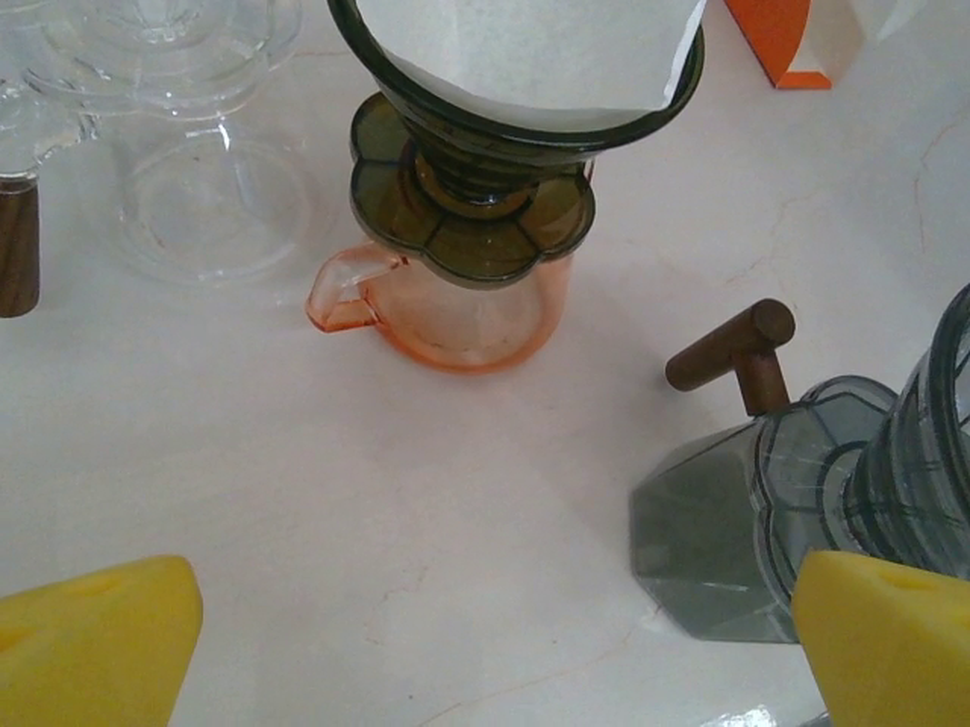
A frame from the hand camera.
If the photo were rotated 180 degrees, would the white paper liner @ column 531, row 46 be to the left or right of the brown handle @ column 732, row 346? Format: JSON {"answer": "right"}
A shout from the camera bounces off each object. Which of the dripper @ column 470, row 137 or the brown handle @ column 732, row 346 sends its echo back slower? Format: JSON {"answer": "the brown handle"}
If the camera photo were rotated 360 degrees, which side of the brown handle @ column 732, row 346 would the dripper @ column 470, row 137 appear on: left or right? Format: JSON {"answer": "left"}
